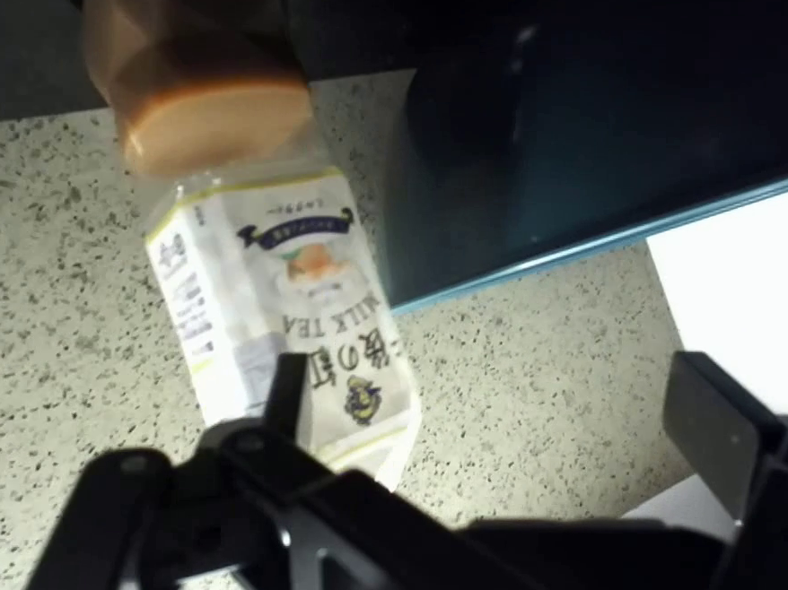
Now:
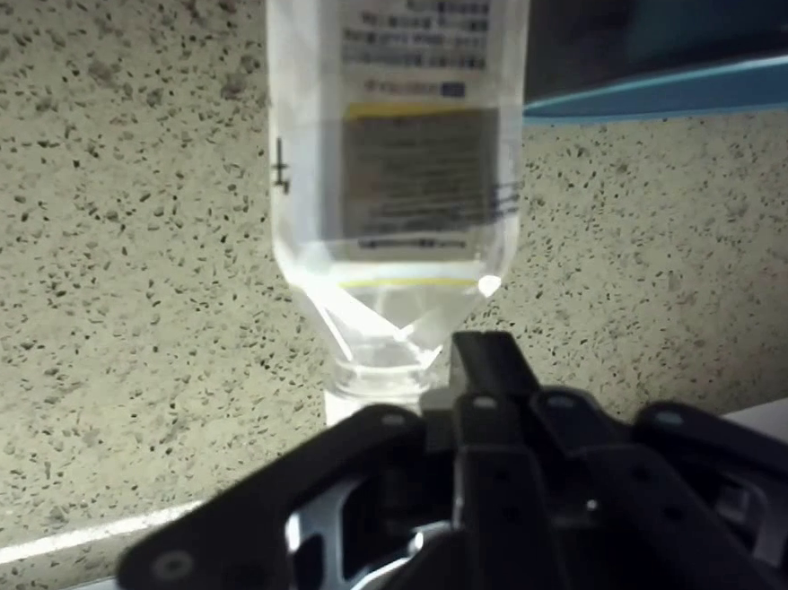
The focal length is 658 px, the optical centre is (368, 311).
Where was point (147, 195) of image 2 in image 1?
[132, 427]
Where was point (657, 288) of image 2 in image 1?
[557, 406]
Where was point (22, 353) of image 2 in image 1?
hidden
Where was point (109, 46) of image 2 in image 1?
[89, 323]
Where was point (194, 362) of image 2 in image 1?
hidden
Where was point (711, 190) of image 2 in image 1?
[573, 321]
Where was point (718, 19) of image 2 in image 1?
[469, 247]
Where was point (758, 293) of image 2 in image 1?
[640, 392]
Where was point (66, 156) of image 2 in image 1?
[66, 411]
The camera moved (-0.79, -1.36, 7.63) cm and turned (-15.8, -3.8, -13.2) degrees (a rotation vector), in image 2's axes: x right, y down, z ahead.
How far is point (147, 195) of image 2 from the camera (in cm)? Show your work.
Match in image 1: (132, 427)
Lens distortion: small
Corrected for the turn = (132, 427) rotated by (15.8, 3.8, 13.2) degrees = (181, 194)
Shift in x = 181 - 147 = 34 px
Pixels from centre = 181 - 368 = -187 px
Depth = (focal length · move right - pixels from centre · move ahead) / shift = (658 · (-0.79) - (-187) · 7.63) / 34 = (-519.82 - (-1426.81)) / 34 = 906.99 / 34 = 26.7 cm
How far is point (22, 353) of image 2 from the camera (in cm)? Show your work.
Match in image 1: hidden, so can't triangulate
Depth ≈ 26.3 cm
